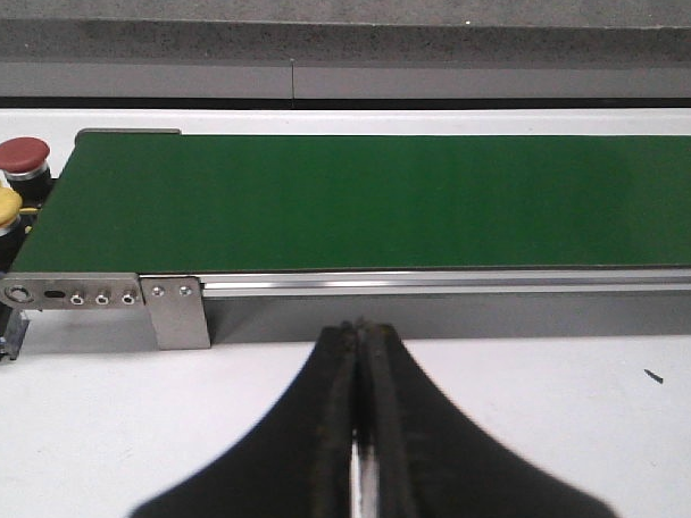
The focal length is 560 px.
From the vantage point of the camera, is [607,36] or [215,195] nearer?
[215,195]

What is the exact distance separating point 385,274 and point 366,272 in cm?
1.2

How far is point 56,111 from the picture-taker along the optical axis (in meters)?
0.58

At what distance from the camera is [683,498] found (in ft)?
1.05

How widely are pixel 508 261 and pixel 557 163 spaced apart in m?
0.13

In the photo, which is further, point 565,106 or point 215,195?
point 565,106

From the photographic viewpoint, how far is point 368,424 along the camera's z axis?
0.10 metres

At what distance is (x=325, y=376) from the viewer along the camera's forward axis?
0.315ft

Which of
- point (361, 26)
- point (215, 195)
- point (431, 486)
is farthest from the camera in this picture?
point (361, 26)

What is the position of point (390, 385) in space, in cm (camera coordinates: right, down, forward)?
(0.7, 2.1, 9.2)

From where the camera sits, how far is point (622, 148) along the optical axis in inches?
17.57

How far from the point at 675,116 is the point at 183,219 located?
0.56m

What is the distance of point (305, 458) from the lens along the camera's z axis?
7.0 cm

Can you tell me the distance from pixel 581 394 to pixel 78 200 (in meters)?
0.35

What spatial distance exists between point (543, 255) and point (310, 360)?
286mm

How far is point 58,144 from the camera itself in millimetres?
536

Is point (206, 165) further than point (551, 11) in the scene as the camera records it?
No

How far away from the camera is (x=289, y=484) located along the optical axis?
63mm

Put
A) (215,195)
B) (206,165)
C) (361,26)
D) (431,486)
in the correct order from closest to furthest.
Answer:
1. (431,486)
2. (215,195)
3. (206,165)
4. (361,26)

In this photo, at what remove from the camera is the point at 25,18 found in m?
0.51

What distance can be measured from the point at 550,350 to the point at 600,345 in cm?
3.7

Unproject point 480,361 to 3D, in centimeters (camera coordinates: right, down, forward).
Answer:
(9.1, 7.0, 38.1)

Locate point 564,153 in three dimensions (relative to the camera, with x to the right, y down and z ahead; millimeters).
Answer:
(174, -83, 439)
